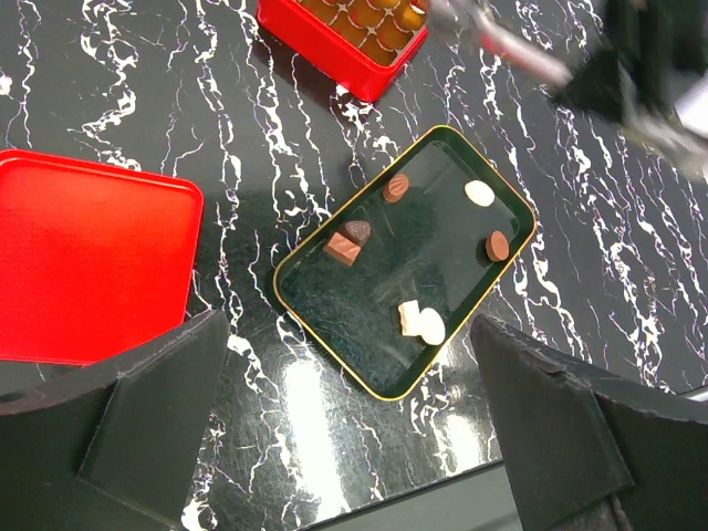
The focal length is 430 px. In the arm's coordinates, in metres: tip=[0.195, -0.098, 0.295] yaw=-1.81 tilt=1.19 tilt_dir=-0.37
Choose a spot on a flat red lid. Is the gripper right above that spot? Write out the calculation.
Flat red lid: at (87, 256)
Where the gripper would land: (260, 375)
Gap right in the picture ~ -0.163 m
Gap up in the picture ~ 0.100 m
Picture right, in the arm's axes = (cos(yaw), sin(yaw)) = (cos(-1.81), sin(-1.81)) = (-0.237, -0.972)
Picture up, in the arm's axes = (-sin(yaw), cos(yaw)) = (0.972, -0.237)
Move = gap right * picture right + gap up * picture up = -0.163 * (-0.237, -0.972) + 0.100 * (0.972, -0.237) = (0.136, 0.135) m
Goal = tip + move = (0.195, -0.098) + (0.136, 0.135) = (0.331, 0.037) m
Distance to move = sqrt(0.136**2 + 0.135**2) = 0.192 m
Lined up (within 0.02 m)? 0.192 >= 0.02, so no
